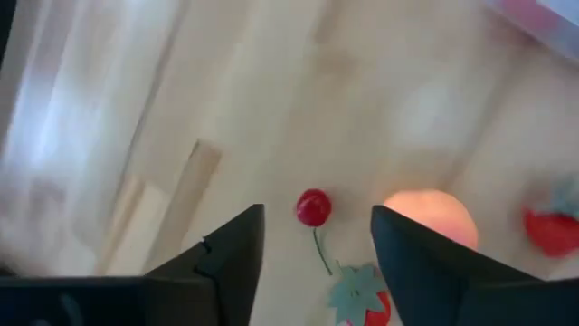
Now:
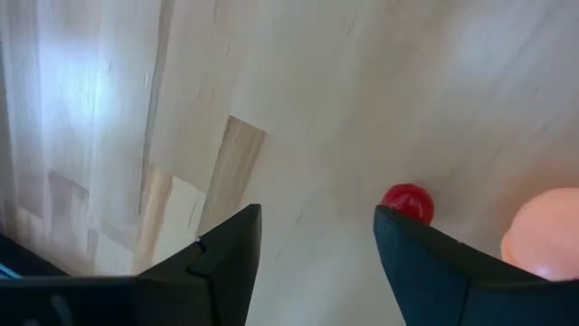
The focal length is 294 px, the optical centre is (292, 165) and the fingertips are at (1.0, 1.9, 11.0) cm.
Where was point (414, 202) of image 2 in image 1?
[319, 202]
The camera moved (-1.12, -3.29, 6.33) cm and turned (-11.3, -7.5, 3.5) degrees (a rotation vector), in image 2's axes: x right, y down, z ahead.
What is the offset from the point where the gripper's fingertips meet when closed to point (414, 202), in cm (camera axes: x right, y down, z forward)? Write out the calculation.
Same point in image 1: (319, 202)
Lens distortion: small
With the camera's turn undone = (319, 202) rotated by (11.3, 7.5, -3.5) degrees = (359, 141)
Parallax in y = 141 − 202 = -61 px
Pixels from centre = 141 − 165 = -24 px
Depth = (focal length × move down − pixels from centre × move ahead) / parallax = (294 × (-3.29) − (-24) × 6.33) / (-61) = (-967.26 − (-151.92)) / (-61) = -815.34 / (-61) = 13.4 cm
Right of the camera = (x − centre x) × depth / focal length = (414 − 292) × 13.4 / 294 = 5.6 cm
Down from the camera = (y − centre y) × depth / focal length = (202 − 165) × 13.4 / 294 = 1.7 cm
From the fingertips = (right, down, depth) − fingertips = (5.6, 1.7, 13.4) − (1.0, 1.9, 11.0) = (4.6, -0.2, 2.4) cm
Between the fingers? no
